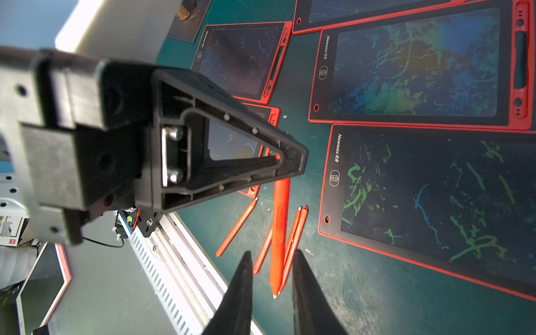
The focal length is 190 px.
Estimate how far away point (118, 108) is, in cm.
6.6
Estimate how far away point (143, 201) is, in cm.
9.4
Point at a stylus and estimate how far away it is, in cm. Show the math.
Pixel: (254, 203)
Opposite edges: (216, 256), (257, 197)
Size in the image = sqrt((257 - 216)^2 + (256 - 197)^2) = 72 px
Real size: about 11.9 cm
Depth = focal length * real size / size in the image = 190 * 11.9 / 72 = 31.4 cm
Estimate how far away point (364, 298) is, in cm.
22.2
